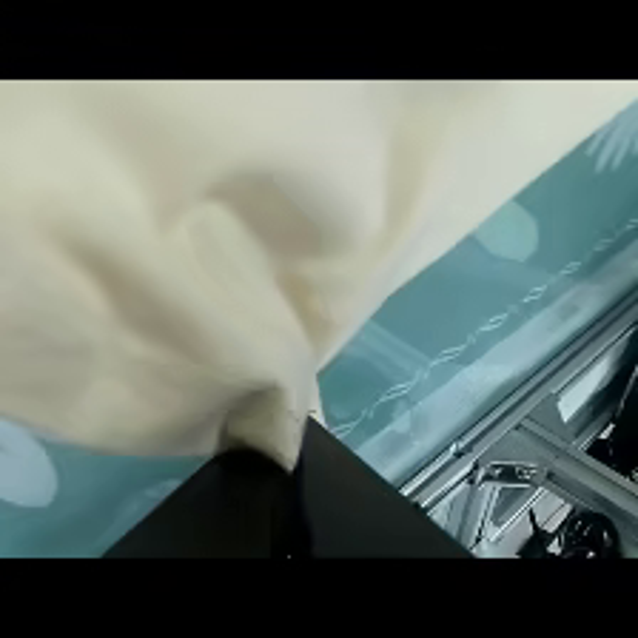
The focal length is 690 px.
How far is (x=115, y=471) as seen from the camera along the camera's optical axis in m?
0.177

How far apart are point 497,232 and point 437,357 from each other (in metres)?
0.058

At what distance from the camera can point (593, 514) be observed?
13.45 inches

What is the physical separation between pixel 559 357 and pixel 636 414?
0.185m

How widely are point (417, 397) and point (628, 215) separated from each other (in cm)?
18.0

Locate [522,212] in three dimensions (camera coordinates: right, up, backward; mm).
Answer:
(91, 48, -278)

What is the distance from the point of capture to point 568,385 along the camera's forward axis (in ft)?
1.376

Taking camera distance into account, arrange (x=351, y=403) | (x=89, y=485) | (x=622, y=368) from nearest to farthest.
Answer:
(x=89, y=485) → (x=351, y=403) → (x=622, y=368)

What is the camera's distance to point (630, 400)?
1.813 ft

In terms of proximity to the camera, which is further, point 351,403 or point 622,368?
point 622,368

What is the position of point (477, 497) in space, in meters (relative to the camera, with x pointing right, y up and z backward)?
(0.099, -0.092, -0.377)

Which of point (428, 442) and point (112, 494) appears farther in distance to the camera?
point (428, 442)

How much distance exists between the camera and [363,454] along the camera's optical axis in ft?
0.937

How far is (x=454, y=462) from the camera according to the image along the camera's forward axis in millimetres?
354

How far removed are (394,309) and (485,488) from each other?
0.171m

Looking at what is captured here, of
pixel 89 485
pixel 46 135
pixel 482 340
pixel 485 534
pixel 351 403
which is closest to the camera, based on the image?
pixel 46 135

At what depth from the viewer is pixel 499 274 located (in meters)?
0.293

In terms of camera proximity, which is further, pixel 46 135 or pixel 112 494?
pixel 112 494

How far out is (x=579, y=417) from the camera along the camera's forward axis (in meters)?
0.515

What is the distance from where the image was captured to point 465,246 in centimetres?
25.7

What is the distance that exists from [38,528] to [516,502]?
12.66 inches

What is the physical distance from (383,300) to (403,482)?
0.448 feet

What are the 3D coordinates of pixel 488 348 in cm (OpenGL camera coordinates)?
(9.1, -0.9, -32.7)
